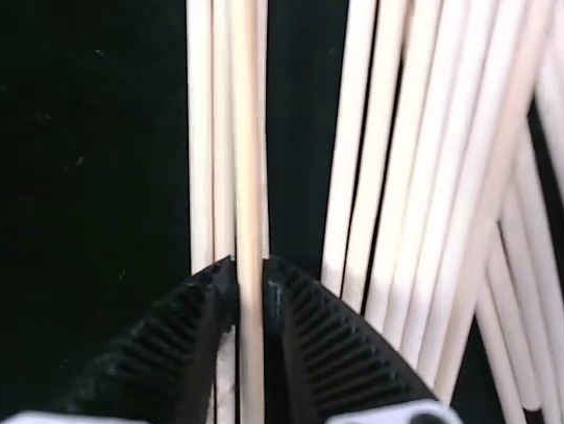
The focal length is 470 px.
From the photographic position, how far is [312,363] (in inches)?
3.78

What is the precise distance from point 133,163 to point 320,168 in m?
0.049

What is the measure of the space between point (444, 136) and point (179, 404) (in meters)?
0.088

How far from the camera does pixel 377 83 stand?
0.117m

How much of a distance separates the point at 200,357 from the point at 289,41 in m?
0.076

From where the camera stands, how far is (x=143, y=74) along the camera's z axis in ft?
0.386

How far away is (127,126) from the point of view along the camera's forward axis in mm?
121

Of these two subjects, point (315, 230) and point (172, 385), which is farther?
point (315, 230)

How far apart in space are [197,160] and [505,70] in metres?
0.079

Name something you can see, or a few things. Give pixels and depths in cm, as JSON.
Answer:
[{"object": "single chopstick", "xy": [250, 123], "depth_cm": 11.6}]

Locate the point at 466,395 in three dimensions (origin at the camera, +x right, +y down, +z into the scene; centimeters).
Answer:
(5.5, 5.5, 14.3)

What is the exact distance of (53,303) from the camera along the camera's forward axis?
0.447 ft

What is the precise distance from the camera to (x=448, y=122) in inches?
4.68

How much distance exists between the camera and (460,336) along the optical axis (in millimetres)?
136

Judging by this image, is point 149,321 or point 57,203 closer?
point 149,321

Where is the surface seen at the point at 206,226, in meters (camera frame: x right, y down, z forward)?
(-0.020, 0.004, 0.128)

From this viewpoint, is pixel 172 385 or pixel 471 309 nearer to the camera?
pixel 172 385

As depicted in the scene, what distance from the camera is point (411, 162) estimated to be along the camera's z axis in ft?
0.403
